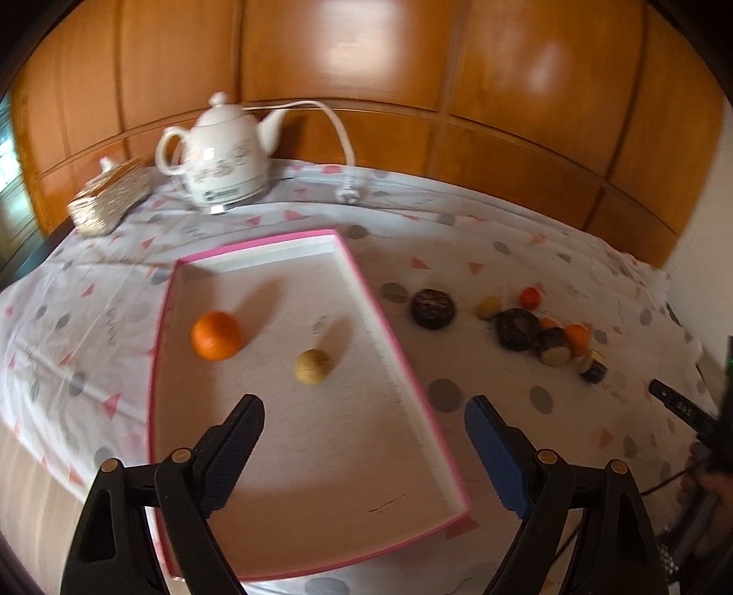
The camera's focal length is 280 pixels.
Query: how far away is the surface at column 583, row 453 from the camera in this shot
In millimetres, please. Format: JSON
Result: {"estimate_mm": 180}
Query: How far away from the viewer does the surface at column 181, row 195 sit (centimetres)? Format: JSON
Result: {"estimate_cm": 42.6}
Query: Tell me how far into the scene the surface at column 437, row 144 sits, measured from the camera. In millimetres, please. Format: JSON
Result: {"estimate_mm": 425}
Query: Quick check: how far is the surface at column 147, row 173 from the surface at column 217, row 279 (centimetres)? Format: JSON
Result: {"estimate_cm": 43.8}
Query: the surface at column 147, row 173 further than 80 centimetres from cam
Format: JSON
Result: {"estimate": false}
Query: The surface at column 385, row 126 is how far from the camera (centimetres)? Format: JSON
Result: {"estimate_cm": 41.3}
